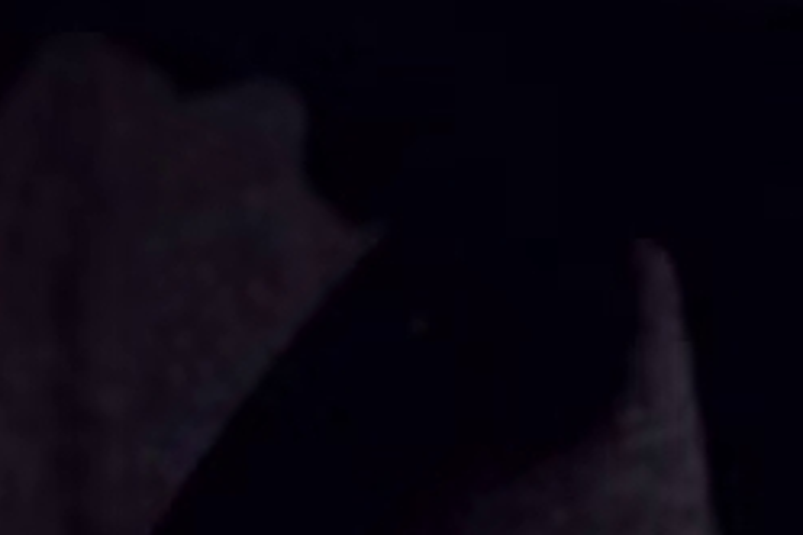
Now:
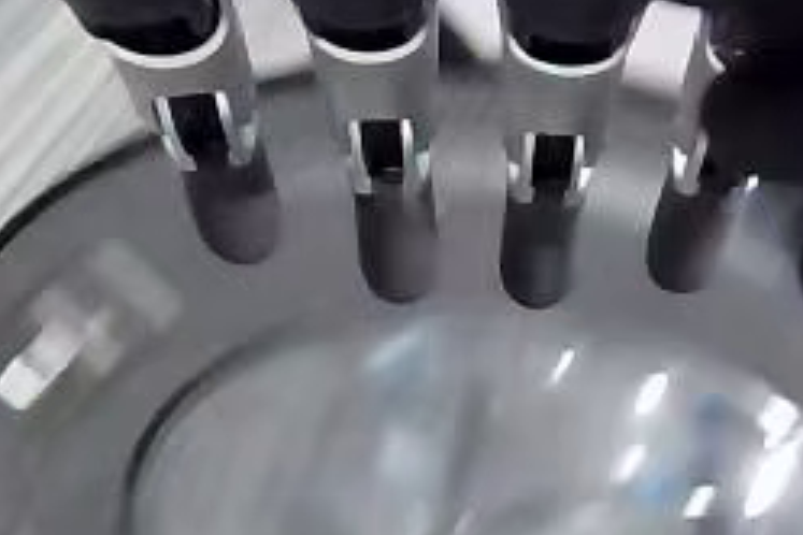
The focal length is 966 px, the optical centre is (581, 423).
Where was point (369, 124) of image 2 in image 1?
moved
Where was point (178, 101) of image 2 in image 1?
moved
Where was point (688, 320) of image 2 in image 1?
out of view
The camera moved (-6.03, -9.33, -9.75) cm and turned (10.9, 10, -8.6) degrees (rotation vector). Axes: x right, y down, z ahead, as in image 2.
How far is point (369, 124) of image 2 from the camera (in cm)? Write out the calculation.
Match in image 1: it moved, so can't triangulate
Depth by eye ≈ 14.1 cm
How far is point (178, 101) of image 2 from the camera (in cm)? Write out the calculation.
Match in image 1: it moved, so can't triangulate
Depth by eye ≈ 12.6 cm
